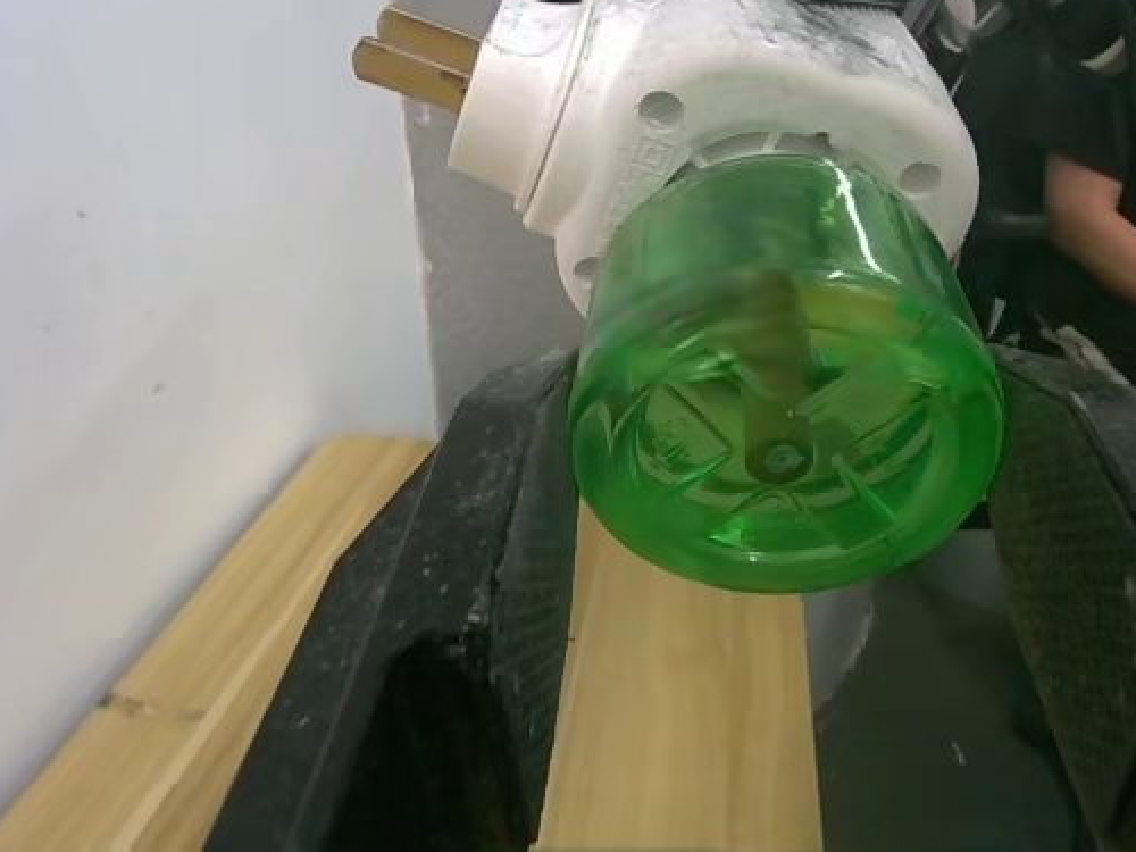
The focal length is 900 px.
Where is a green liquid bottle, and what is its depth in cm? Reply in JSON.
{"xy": [787, 403], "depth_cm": 8.7}
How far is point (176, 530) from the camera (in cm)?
46.6
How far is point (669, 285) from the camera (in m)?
0.085
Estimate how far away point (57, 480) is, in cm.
38.1
